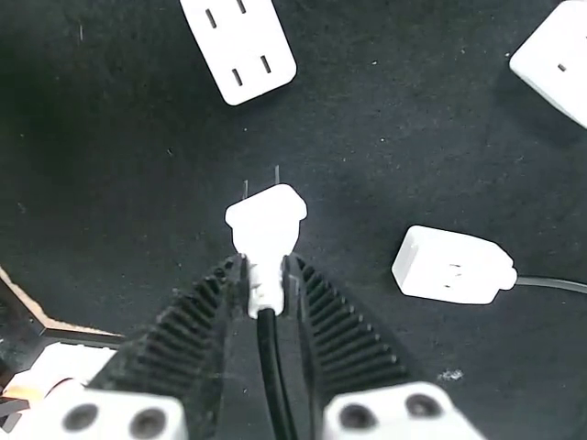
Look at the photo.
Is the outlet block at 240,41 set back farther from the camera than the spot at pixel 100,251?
no
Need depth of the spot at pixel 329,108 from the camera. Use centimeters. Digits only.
18.3
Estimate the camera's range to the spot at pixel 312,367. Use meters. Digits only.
0.090
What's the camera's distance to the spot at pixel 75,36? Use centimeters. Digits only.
17.3
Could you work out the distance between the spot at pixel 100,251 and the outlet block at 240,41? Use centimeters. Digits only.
13.5
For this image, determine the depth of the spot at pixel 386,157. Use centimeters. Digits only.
19.2
